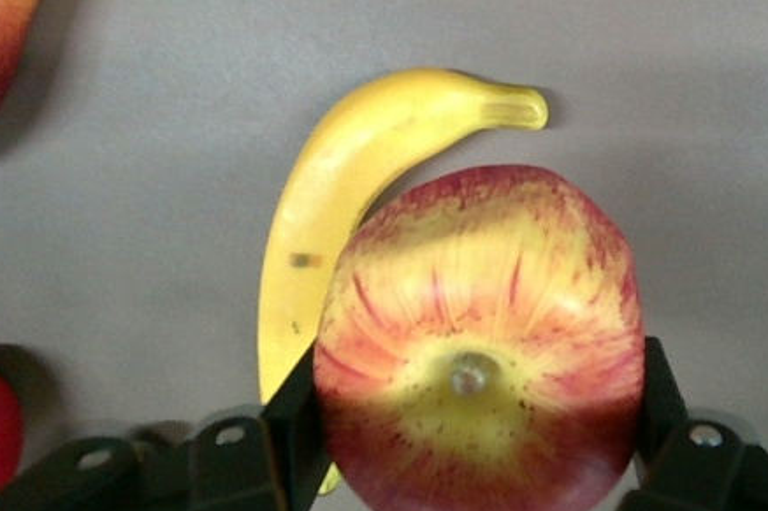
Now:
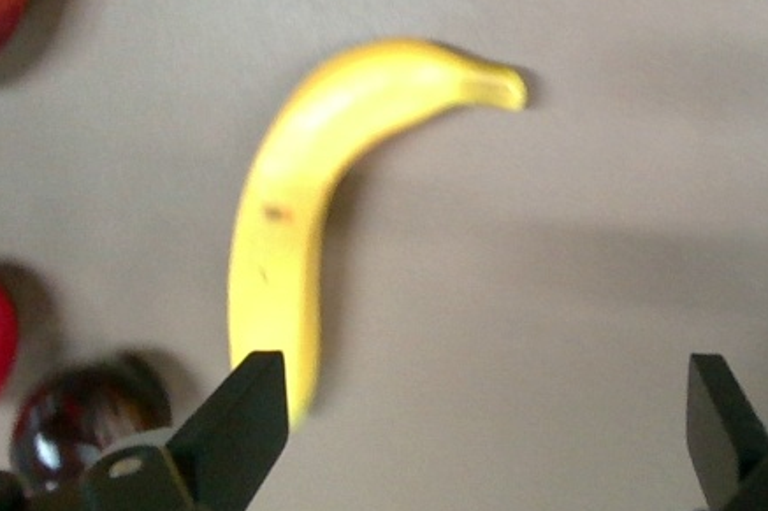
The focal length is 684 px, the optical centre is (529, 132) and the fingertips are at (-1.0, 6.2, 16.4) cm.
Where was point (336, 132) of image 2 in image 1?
[359, 169]
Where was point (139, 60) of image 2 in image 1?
[140, 118]
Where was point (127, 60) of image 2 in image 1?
[127, 119]
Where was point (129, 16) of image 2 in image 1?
[126, 72]
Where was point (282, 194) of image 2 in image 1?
[308, 238]
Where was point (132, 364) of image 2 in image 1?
[151, 439]
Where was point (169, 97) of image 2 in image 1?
[174, 154]
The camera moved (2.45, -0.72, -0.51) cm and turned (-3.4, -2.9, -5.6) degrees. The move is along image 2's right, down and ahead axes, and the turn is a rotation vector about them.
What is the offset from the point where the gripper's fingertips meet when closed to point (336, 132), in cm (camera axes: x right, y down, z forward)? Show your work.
Same point in image 1: (359, 169)
Lens distortion: small
With the camera's turn undone = (359, 169) rotated by (3.4, 2.9, 5.6) degrees = (395, 113)
Shift in x = 395 - 336 = 59 px
Pixels from centre = 395 - 529 = -134 px
Depth = (focal length · move right - pixels from centre · move ahead) / shift = (684 · 2.45 - (-134) · (-0.51)) / 59 = (1675.8 - 68.34) / 59 = 1607.46 / 59 = 27.2 cm
Right of the camera = (x - centre x) · depth / focal length = (336 - 529) · 27.2 / 684 = -7.7 cm
Down from the camera = (y - centre y) · depth / focal length = (132 - 132) · 27.2 / 684 = 0.0 cm
Offset = (right, down, depth) - fingertips = (-7.7, 0.0, 27.2) - (-1.0, 6.2, 16.4) = (-6.7, -6.2, 10.8) cm
Between the fingers? no
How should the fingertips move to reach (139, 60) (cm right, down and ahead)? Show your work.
Same point in image 1: (140, 118)
Lens distortion: small
With the camera's turn undone = (140, 118) rotated by (3.4, 2.9, 5.6) degrees = (188, 43)
Shift in x = 188 - 139 = 49 px
Pixels from centre = 188 - 529 = -341 px
Depth = (focal length · move right - pixels from centre · move ahead) / shift = (684 · 2.45 - (-341) · (-0.51)) / 49 = (1675.8 - 173.91) / 49 = 1501.89 / 49 = 30.7 cm
Right of the camera = (x - centre x) · depth / focal length = (139 - 529) · 30.7 / 684 = -17.5 cm
Down from the camera = (y - centre y) · depth / focal length = (60 - 132) · 30.7 / 684 = -3.2 cm
Offset = (right, down, depth) - fingertips = (-17.5, -3.2, 30.7) - (-1.0, 6.2, 16.4) = (-16.5, -9.4, 14.3) cm
Between the fingers? no
